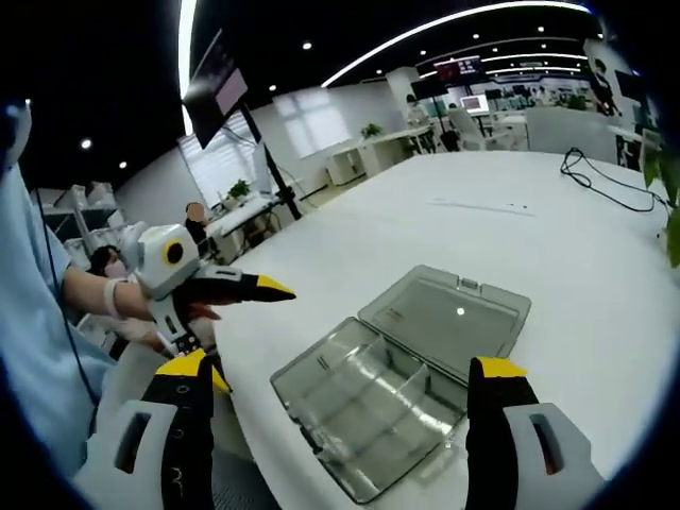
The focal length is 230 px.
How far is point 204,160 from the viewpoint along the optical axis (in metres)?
3.863

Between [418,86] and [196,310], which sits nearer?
[196,310]

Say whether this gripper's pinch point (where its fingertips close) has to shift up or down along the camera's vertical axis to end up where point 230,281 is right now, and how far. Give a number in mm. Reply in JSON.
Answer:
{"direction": "up", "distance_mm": 38}

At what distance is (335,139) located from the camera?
4.888 metres

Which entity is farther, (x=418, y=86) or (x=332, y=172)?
(x=332, y=172)

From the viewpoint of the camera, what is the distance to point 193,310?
0.793 feet

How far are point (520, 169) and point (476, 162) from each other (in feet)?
0.712

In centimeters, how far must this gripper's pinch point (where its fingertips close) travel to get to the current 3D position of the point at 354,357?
13.1

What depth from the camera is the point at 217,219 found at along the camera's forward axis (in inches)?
108.49

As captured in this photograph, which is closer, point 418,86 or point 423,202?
point 423,202

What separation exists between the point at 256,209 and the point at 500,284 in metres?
0.850

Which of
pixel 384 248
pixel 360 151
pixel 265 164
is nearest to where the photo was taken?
pixel 384 248

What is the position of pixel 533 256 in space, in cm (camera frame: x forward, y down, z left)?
(24.1, -0.6, -28.3)

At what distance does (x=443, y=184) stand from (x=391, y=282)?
441 mm

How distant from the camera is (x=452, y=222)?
408 mm

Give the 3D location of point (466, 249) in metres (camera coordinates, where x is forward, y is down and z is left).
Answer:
(0.325, -0.018, -0.204)

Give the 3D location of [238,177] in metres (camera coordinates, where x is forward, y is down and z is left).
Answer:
(4.290, -1.787, 2.220)

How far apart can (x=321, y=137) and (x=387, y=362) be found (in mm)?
5444

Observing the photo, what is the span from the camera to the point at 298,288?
0.427 metres

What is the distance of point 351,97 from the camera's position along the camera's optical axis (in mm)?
4737

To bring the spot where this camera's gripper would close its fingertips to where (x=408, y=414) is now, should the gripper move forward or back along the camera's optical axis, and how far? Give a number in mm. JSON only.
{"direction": "forward", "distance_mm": 38}

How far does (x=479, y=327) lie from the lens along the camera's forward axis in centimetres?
18.4

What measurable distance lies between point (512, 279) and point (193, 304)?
41.6 centimetres

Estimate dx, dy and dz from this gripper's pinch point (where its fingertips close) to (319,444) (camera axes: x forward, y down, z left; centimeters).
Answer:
(0.6, 8.1, 2.1)

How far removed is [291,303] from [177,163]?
5168 millimetres

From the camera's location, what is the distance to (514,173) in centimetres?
48.7

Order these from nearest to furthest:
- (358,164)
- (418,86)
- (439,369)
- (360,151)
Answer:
1. (439,369)
2. (418,86)
3. (360,151)
4. (358,164)
